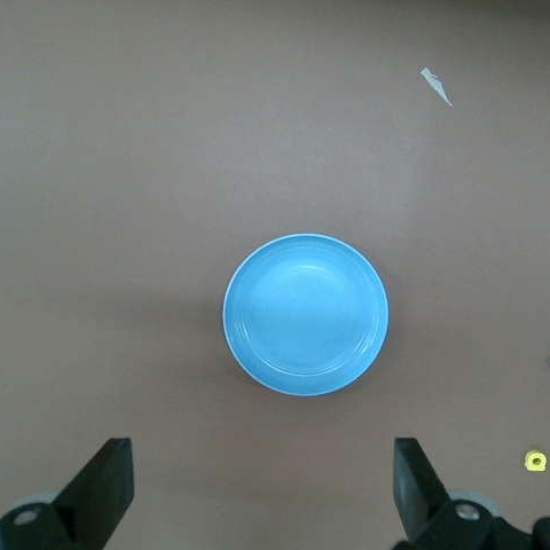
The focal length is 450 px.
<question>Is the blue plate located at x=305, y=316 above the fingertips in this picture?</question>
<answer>Yes.</answer>
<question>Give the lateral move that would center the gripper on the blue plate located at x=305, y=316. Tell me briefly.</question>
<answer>0.026 m to the right, approximately.</answer>
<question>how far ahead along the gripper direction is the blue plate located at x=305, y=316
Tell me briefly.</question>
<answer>0.385 m forward.</answer>
